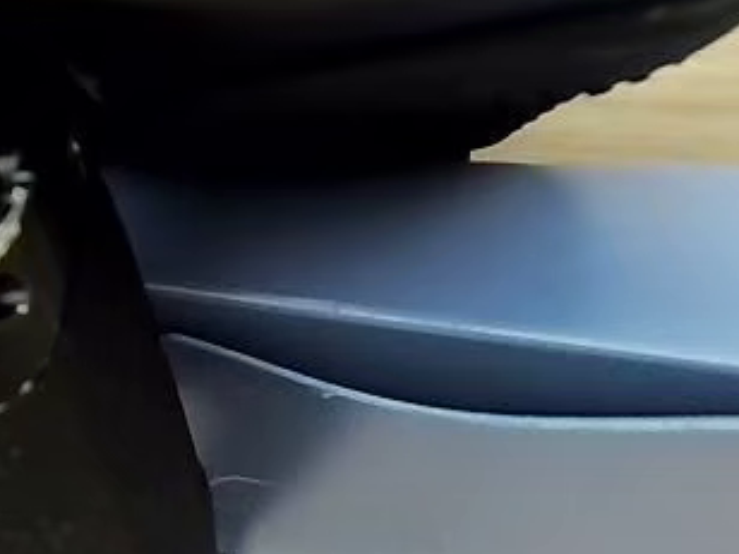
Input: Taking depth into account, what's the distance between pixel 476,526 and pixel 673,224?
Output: 4.1 cm
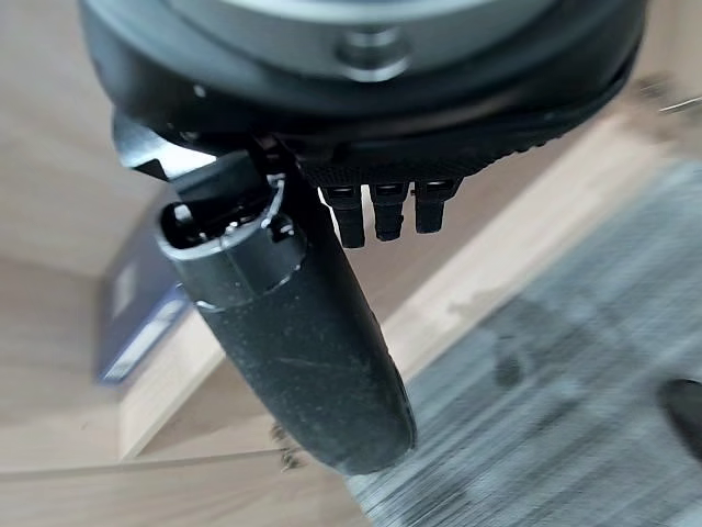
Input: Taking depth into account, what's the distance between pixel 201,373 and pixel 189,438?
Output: 19.9 cm
